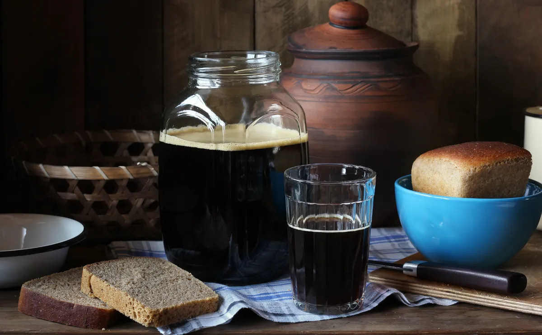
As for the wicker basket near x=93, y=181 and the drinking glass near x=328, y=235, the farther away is the wicker basket.
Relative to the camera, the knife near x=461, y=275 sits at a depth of 89.9 centimeters.
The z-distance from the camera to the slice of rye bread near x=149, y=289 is 88.6 centimeters.
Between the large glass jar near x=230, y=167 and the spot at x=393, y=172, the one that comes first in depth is the large glass jar near x=230, y=167.
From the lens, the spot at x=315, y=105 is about 109.0 centimeters away.
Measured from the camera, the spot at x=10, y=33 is 122.8 centimeters away.
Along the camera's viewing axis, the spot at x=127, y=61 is 127.0 centimeters out.
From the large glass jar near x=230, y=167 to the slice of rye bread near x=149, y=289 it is 13.4 centimeters.
